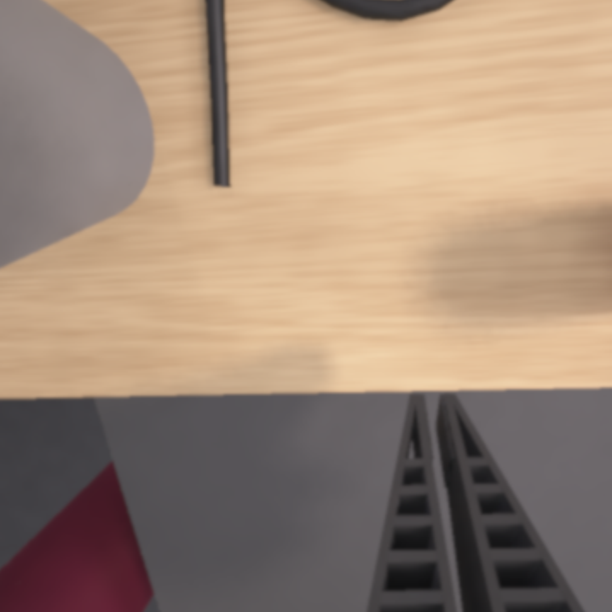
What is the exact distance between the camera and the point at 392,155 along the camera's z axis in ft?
0.45

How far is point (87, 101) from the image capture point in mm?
116

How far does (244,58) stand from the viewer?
0.14 m

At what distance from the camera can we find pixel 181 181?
0.15 metres

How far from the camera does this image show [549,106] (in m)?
0.12

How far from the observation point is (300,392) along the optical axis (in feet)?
0.56

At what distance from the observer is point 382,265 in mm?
146
